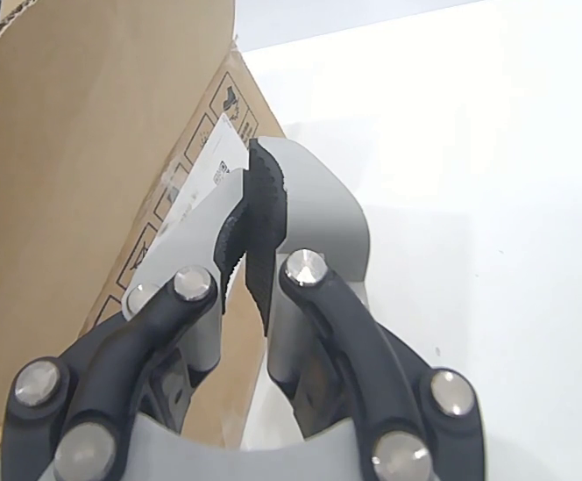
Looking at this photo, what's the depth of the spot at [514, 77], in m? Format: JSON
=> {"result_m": 0.304}
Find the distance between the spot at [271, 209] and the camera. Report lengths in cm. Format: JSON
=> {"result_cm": 11.0}
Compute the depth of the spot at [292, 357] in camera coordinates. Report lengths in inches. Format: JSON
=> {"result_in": 3.8}
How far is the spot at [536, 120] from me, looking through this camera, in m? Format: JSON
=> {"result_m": 0.281}
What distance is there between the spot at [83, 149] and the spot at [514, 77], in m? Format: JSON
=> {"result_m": 0.309}
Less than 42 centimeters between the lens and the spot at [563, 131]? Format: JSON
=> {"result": true}
